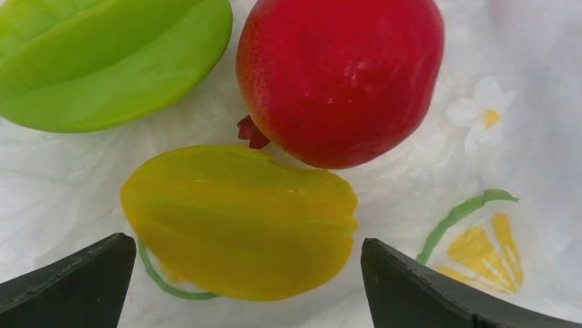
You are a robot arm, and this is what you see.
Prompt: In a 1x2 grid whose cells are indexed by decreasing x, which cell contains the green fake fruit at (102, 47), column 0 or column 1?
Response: column 1

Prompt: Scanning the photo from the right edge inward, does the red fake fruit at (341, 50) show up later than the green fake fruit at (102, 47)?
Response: no

